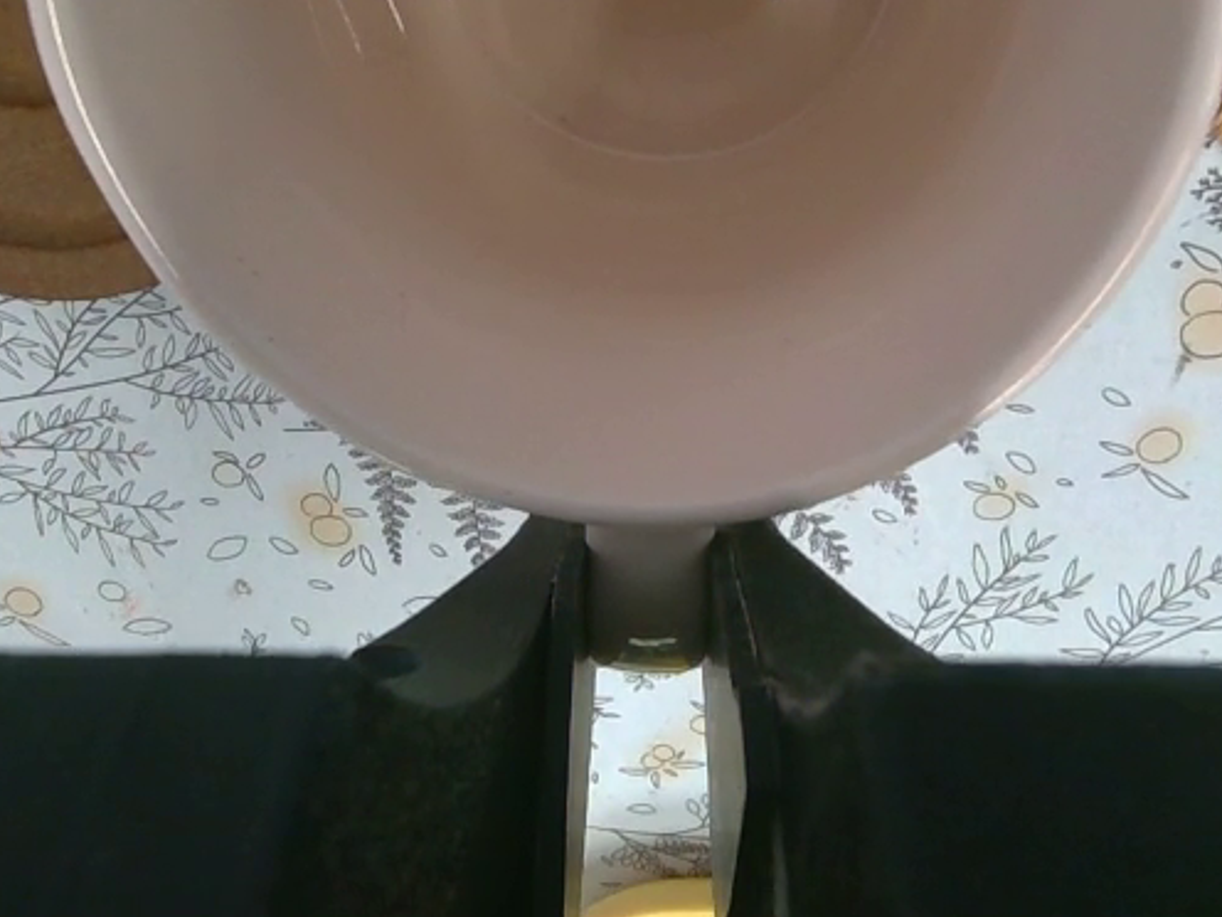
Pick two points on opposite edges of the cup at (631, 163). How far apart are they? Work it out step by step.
Real span ≈ 9.4 cm
Edges: (89, 163), (1188, 163)
Span in pixels = 1188 - 89 = 1099 px
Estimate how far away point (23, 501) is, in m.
0.206
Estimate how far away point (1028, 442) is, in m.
0.188
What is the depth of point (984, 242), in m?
0.101
